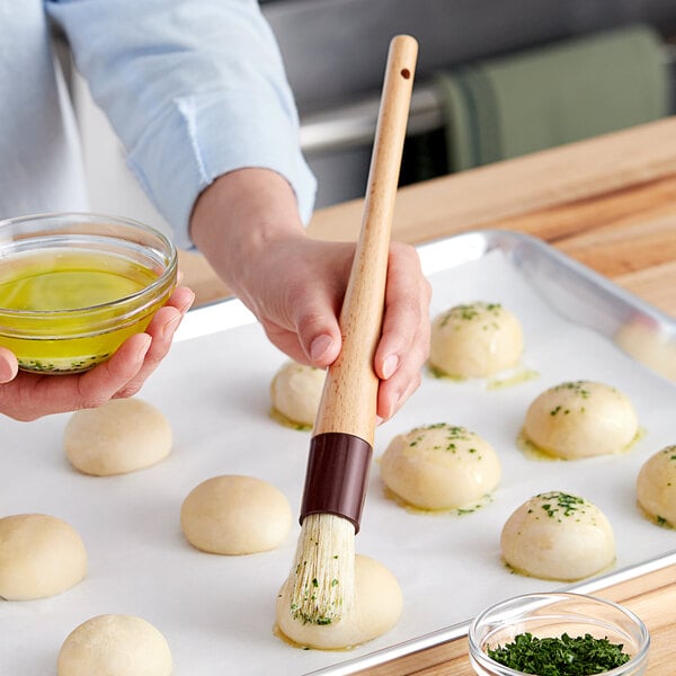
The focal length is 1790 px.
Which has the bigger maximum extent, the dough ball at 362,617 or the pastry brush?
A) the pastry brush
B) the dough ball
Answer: A) the pastry brush
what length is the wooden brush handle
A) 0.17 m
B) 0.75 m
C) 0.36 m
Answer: A) 0.17 m
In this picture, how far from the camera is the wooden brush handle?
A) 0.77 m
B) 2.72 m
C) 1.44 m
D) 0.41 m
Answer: A) 0.77 m
